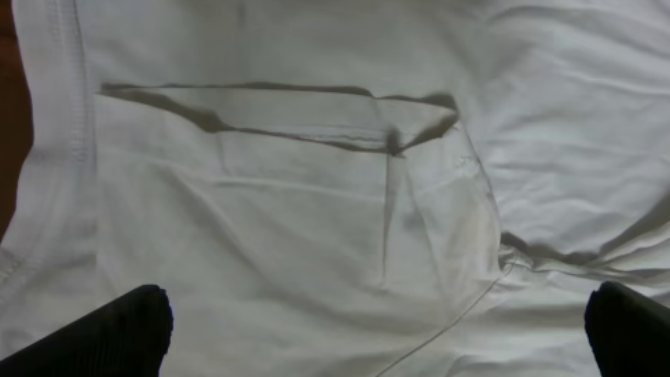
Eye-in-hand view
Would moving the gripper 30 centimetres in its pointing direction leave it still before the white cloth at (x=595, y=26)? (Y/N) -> N
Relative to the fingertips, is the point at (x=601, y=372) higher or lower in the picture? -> Lower
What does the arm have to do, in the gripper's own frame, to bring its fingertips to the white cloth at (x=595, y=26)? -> Right: 0.109 metres / up: 0.029 metres / forward: 0.156 metres
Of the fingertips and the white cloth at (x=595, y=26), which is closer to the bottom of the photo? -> The fingertips
